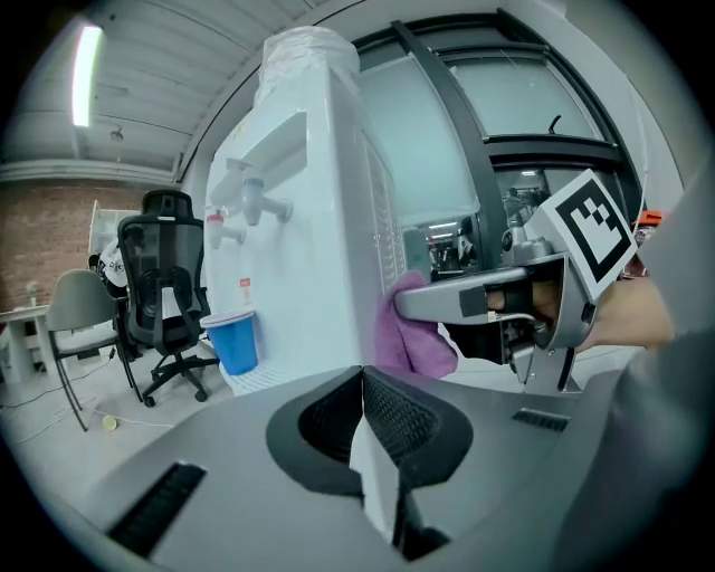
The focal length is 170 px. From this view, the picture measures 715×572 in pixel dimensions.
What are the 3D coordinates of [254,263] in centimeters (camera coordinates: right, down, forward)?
(-15.0, -3.2, 21.4)

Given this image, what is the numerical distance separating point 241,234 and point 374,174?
0.22m

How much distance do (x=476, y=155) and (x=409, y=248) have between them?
726 millimetres

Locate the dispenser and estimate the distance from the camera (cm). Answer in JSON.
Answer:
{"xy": [301, 222], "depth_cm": 17.2}

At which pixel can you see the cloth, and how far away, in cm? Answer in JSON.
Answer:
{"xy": [410, 334], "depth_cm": 13.8}

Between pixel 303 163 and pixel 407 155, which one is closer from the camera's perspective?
pixel 303 163

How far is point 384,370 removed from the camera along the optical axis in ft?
0.32

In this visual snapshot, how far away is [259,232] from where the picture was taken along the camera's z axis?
0.672 ft

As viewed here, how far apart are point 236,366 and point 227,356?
0.058 feet

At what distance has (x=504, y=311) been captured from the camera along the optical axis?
3.69 inches

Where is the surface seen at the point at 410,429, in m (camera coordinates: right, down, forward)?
(0.024, 0.068, 0.063)

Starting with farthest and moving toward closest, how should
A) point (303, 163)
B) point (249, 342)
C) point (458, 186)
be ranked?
point (458, 186)
point (249, 342)
point (303, 163)

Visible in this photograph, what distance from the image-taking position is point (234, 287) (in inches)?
9.58

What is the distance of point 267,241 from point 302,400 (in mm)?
195

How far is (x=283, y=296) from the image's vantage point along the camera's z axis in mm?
192

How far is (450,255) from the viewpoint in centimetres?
53.0

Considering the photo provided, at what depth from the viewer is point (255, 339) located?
0.745 feet

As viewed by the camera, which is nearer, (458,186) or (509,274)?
(509,274)

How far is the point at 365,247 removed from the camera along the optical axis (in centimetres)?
15.7

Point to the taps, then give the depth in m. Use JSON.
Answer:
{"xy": [251, 206], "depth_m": 0.137}
